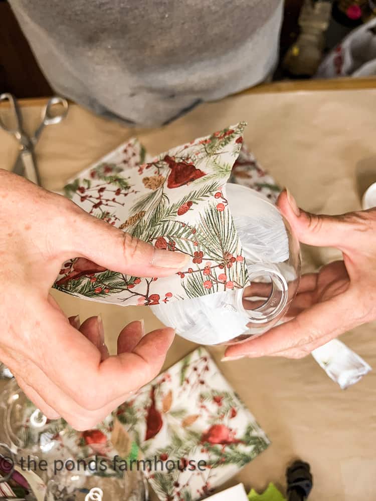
the napkin with cardinal print at 163,219 width across	5 in
estimated depth of the napkin with cardinal print at 163,219	11 in
the scissors handle at 51,114 depth estimate	18 in
